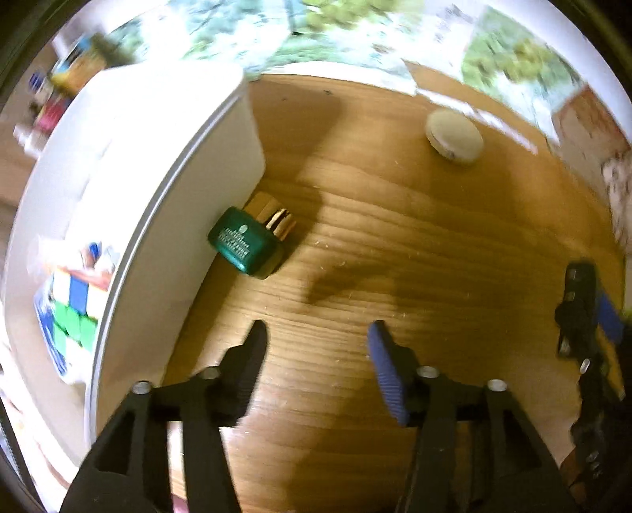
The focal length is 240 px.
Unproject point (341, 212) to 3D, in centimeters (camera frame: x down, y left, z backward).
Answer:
(-3.5, -1.7, -16.2)

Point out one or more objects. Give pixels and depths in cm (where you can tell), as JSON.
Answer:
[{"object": "green bottle", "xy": [247, 246], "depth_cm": 13.0}, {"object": "white bin", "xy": [178, 197], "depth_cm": 10.0}, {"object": "cube", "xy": [75, 307]}, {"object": "round case", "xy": [454, 135], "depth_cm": 15.3}]

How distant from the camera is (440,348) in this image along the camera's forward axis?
14.7 centimetres

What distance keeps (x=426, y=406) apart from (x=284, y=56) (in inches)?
12.07

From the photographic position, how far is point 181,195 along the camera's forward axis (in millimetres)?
102

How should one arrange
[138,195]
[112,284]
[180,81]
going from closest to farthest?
1. [112,284]
2. [180,81]
3. [138,195]

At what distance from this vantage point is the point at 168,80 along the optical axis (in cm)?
13.4

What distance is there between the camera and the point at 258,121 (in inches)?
6.94

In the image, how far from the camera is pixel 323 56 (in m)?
0.187

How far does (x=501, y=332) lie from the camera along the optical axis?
0.145m

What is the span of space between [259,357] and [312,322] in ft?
0.203

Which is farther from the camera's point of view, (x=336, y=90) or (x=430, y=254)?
(x=336, y=90)

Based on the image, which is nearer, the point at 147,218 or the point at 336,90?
the point at 147,218

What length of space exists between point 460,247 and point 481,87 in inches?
8.53

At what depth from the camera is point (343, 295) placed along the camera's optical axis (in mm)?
154

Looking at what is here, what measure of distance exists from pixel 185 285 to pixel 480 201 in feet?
0.745

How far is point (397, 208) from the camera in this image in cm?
16.1

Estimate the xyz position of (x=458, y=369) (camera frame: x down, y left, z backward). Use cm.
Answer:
(7.7, -10.4, -14.4)
